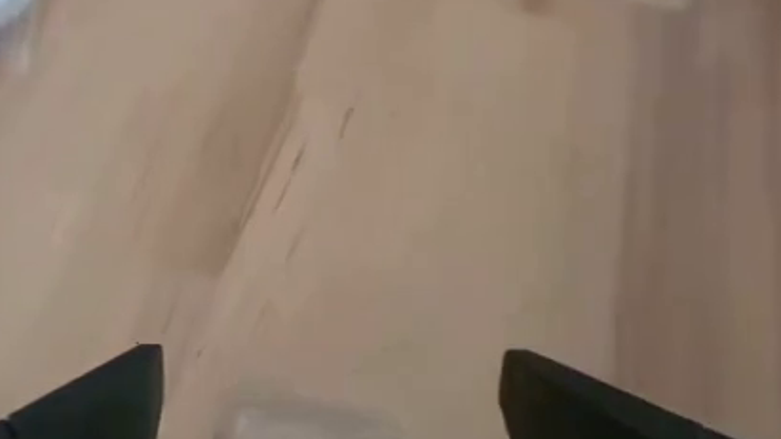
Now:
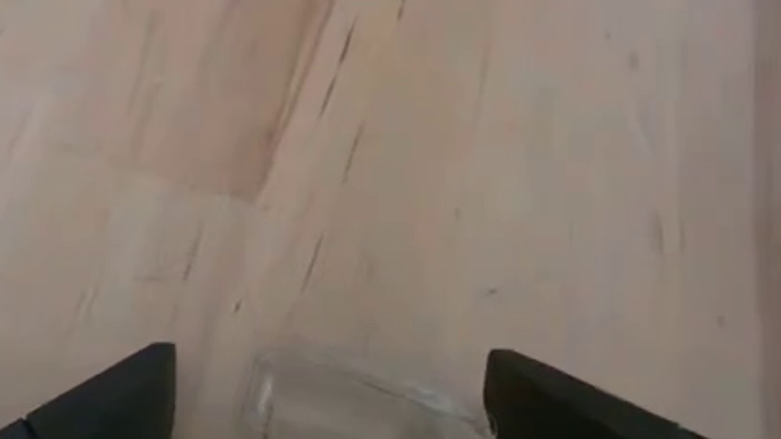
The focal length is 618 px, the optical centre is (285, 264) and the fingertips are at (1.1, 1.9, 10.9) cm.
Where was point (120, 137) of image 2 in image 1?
[125, 230]
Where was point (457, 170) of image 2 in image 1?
[375, 252]
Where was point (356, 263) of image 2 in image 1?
[291, 323]
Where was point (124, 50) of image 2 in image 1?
[131, 165]
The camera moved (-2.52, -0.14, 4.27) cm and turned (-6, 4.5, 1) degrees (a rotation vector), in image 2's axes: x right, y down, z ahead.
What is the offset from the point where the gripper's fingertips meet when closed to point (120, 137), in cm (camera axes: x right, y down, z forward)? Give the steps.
Same point in image 1: (125, 230)
Lens distortion: small
With the camera's turn undone = (125, 230) rotated by (6, -4.5, -1) degrees = (69, 166)
Disparity in x = 69 - 120 = -51 px
Pixels from centre = 69 - 285 = -216 px
Depth = (focal length * move right - pixels from centre * move ahead) / disparity = (618 * (-2.52) - (-216) * 4.27) / (-51) = (-1557.36 - (-922.32)) / (-51) = -635.04 / (-51) = 12.5 cm
Right of the camera = (x - centre x) * depth / focal length = (120 - 285) * 12.5 / 618 = -3.3 cm
Down from the camera = (y - centre y) * depth / focal length = (137 - 264) * 12.5 / 618 = -2.6 cm
From the fingertips = (right, down, depth) - fingertips = (-3.3, -2.6, 12.5) - (1.1, 1.9, 10.9) = (-4.4, -4.5, 1.6) cm
Between the fingers? no
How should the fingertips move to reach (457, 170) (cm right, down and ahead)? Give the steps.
Same point in image 1: (375, 252)
Lens distortion: small
With the camera's turn undone = (375, 252) rotated by (6, -4.5, -1) degrees = (326, 186)
Disparity in x = 326 - 457 = -131 px
Pixels from centre = 326 - 285 = 41 px
Depth = (focal length * move right - pixels from centre * move ahead) / disparity = (618 * (-2.52) - 41 * 4.27) / (-131) = (-1557.36 - 175.07) / (-131) = -1732.43 / (-131) = 13.2 cm
Right of the camera = (x - centre x) * depth / focal length = (457 - 285) * 13.2 / 618 = 3.7 cm
Down from the camera = (y - centre y) * depth / focal length = (170 - 264) * 13.2 / 618 = -2.0 cm
From the fingertips = (right, down, depth) - fingertips = (3.7, -2.0, 13.2) - (1.1, 1.9, 10.9) = (2.6, -3.9, 2.3) cm
Between the fingers? no
